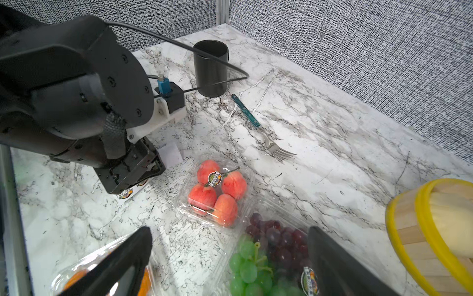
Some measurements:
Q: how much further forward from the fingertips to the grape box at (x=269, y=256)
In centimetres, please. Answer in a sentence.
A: The along-axis distance from the fingertips to the grape box at (x=269, y=256) works out to 5 cm.
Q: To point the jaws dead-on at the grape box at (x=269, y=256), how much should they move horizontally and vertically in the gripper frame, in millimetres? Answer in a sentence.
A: In the tool frame, pointing the fingers straight at the grape box at (x=269, y=256) calls for a shift of 43 mm right and 104 mm down.
